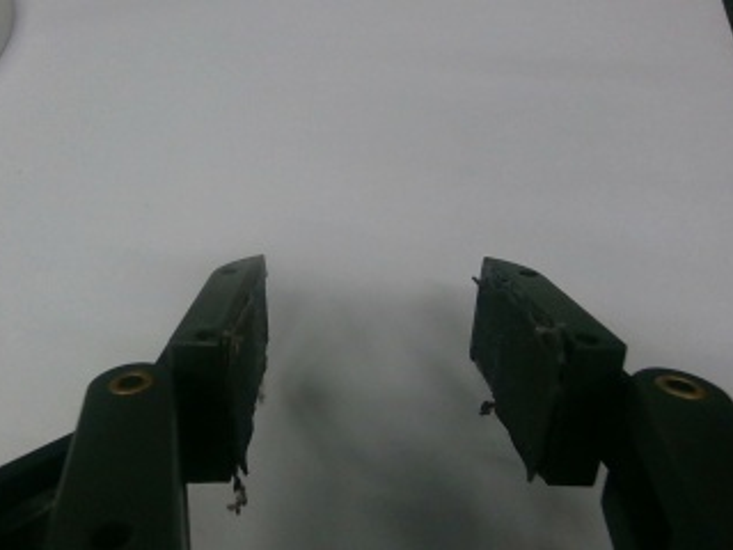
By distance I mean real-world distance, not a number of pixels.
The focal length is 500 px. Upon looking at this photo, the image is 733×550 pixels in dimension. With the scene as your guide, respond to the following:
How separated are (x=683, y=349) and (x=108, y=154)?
0.177m

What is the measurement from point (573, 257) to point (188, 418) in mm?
112

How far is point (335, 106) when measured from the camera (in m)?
0.177

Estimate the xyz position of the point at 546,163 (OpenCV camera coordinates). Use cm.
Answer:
(5.6, -3.5, 16.3)

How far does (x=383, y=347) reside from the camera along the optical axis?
12.5 cm

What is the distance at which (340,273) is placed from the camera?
0.137 metres

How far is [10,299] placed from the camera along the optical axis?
12.9cm

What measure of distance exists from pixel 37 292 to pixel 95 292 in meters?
0.016

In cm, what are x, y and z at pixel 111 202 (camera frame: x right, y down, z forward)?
(-8.0, -2.3, 15.0)

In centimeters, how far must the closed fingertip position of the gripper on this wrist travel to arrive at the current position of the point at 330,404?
2.5

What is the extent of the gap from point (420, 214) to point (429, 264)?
18 mm

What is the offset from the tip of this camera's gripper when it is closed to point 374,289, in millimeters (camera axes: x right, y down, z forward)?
(3, -2, 22)

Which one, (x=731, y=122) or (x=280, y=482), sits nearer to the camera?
(x=280, y=482)

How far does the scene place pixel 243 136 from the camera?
0.167 meters

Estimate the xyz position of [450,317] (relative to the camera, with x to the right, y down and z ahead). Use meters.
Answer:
(0.021, 0.011, 0.131)

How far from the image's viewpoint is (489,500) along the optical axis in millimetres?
106

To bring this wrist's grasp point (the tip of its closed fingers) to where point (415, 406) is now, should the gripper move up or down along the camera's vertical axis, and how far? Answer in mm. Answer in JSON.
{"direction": "down", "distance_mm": 24}

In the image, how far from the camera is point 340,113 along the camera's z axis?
17.5cm

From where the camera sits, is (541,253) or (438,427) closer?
(438,427)

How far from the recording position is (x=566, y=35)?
0.669 ft

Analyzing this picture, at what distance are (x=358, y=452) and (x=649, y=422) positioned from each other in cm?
6.3

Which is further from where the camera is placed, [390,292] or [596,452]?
[390,292]

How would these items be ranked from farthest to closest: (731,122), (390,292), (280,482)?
1. (731,122)
2. (390,292)
3. (280,482)

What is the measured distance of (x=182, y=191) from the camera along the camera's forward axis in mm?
153

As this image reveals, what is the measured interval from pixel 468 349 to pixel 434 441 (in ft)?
0.082

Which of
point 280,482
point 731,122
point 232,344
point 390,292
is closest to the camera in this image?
point 232,344

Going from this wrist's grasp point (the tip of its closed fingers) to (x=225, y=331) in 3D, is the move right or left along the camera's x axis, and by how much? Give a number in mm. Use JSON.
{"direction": "left", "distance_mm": 19}
